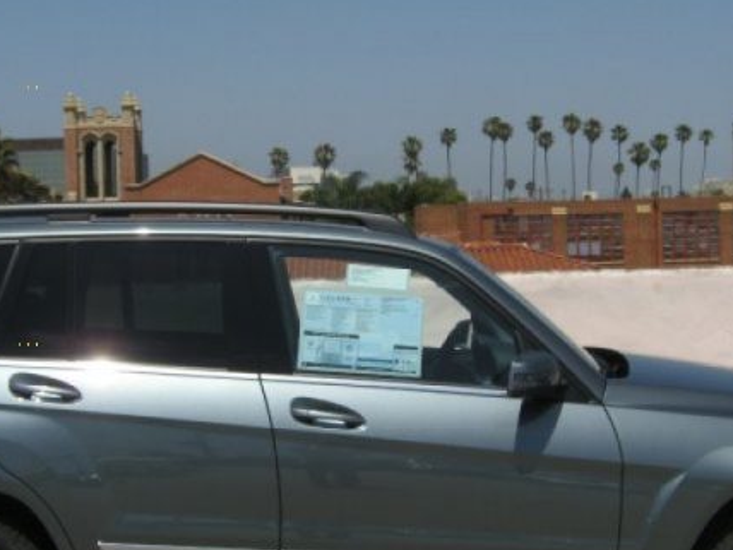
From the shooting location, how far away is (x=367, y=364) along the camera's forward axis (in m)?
4.75

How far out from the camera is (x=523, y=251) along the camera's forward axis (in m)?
35.4

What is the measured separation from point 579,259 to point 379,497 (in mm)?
64032

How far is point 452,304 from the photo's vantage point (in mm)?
5171

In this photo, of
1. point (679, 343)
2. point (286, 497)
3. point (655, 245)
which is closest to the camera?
point (286, 497)

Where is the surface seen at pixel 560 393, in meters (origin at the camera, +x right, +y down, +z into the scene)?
(0.69, 0.42, 4.69)

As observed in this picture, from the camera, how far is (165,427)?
15.0 feet

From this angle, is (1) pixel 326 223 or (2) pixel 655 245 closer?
(1) pixel 326 223

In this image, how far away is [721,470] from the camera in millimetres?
4632

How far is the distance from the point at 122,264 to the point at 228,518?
1.01 m

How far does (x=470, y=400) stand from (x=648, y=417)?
2.10 ft

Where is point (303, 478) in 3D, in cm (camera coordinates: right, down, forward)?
(-22, 71, 457)

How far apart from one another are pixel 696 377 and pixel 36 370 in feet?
8.08

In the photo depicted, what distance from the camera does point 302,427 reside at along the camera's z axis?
459 cm

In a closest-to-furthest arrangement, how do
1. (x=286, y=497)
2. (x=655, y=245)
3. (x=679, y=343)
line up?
(x=286, y=497)
(x=679, y=343)
(x=655, y=245)

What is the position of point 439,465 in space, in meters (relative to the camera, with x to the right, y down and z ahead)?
(0.25, 0.66, 4.59)

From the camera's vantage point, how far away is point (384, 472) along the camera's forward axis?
4.58 metres

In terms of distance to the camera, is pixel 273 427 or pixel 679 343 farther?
pixel 679 343

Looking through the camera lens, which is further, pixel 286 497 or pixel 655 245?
pixel 655 245

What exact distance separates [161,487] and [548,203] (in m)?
66.8

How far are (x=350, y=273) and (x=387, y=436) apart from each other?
666 mm

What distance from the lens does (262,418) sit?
4.60 metres

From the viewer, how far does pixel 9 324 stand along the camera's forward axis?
478 centimetres
